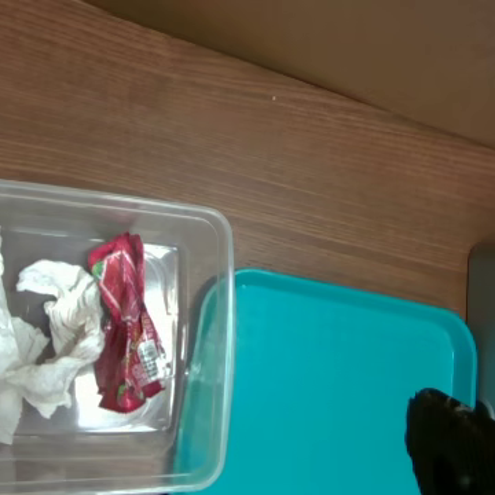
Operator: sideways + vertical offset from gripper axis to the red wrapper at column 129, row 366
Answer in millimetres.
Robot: 52 mm to the left / 160 mm down.
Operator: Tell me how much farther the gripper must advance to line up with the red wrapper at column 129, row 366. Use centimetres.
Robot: 19.8 cm.
